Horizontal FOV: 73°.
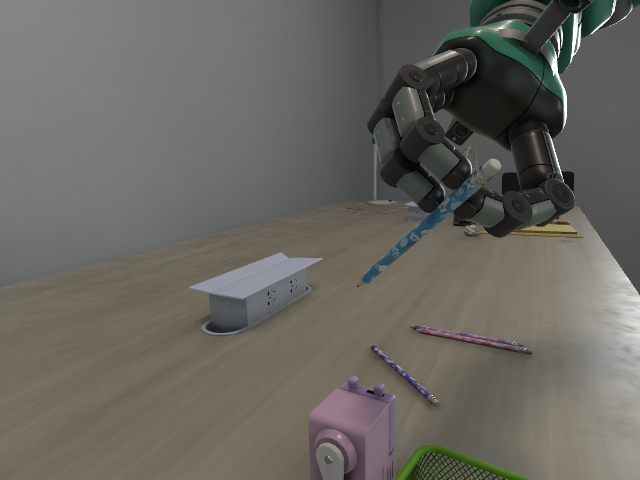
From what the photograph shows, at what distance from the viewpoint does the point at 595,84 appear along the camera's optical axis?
267.4 cm

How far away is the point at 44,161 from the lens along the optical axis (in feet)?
3.596

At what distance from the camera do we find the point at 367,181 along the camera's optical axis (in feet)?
10.413

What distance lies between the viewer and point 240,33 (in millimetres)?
1759

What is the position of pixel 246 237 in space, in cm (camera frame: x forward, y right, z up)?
(145.7, -24.6, 0.8)

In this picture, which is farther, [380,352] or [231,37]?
[231,37]

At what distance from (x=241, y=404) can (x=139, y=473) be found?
12.3 cm

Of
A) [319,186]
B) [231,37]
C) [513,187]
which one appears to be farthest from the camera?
[513,187]

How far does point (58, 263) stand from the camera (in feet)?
3.758

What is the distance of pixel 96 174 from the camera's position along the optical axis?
1.227 meters

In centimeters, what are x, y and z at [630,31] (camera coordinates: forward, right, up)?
(255.4, 182.4, 122.5)

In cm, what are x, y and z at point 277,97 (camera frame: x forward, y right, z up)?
(203.3, -19.9, 66.6)

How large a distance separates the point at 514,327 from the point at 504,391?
0.201 metres

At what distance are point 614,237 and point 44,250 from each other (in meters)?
3.070

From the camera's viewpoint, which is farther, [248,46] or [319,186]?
[319,186]

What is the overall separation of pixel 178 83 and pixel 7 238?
0.740 metres

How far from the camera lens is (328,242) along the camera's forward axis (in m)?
1.341

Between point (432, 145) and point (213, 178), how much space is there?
154.5 centimetres

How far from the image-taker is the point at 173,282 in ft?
3.090

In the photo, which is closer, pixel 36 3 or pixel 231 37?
pixel 36 3

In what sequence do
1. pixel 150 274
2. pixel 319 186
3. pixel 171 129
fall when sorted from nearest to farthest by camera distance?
pixel 150 274, pixel 171 129, pixel 319 186

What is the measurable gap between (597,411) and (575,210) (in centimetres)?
175.0

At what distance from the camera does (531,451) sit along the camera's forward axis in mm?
385
